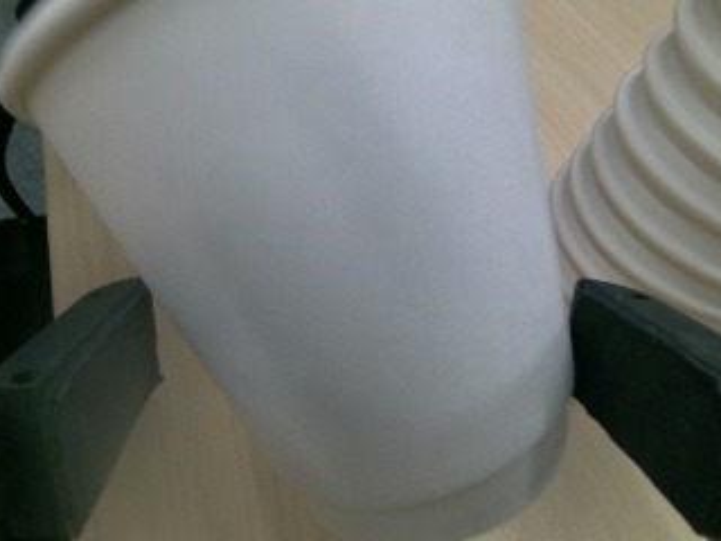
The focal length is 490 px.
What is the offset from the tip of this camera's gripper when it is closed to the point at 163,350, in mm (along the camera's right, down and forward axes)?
(-72, 24, 65)

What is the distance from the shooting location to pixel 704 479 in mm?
72

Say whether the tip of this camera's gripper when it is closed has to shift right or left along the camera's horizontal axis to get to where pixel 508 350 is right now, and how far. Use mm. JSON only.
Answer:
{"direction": "right", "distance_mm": 26}

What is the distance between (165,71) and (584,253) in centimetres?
14.4

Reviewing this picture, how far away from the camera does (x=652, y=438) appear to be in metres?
0.080

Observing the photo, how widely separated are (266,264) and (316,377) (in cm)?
2.1

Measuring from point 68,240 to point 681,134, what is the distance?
8.49 inches

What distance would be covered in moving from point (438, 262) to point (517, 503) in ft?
0.173

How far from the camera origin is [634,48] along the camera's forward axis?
368 mm

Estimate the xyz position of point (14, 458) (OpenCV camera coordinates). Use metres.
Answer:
(-0.044, 0.024, 0.058)

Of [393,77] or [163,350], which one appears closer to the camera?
[393,77]

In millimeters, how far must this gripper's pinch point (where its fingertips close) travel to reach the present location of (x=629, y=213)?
87

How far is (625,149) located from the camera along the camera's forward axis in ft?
0.483

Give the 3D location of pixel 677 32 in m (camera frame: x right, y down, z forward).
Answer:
(0.080, -0.061, 0.132)

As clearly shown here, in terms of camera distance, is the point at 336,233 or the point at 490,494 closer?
the point at 336,233

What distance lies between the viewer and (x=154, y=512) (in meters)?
0.148

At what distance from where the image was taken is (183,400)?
16.8 centimetres

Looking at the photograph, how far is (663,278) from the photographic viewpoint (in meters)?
0.146

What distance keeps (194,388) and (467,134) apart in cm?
14.0

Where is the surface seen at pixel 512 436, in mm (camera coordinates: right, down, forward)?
(27, 29, 89)

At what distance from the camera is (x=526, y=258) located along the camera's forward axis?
0.083 meters

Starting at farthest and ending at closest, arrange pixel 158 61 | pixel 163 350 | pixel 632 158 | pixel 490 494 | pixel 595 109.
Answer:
pixel 595 109 → pixel 163 350 → pixel 632 158 → pixel 490 494 → pixel 158 61

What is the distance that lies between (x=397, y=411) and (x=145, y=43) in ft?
0.214

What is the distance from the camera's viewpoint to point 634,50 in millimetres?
365

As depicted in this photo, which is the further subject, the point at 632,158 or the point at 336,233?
the point at 632,158

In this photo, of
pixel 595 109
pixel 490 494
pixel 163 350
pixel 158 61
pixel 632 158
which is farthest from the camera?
pixel 595 109

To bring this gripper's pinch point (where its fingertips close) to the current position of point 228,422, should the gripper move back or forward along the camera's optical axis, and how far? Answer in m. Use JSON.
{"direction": "forward", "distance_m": 0.055}
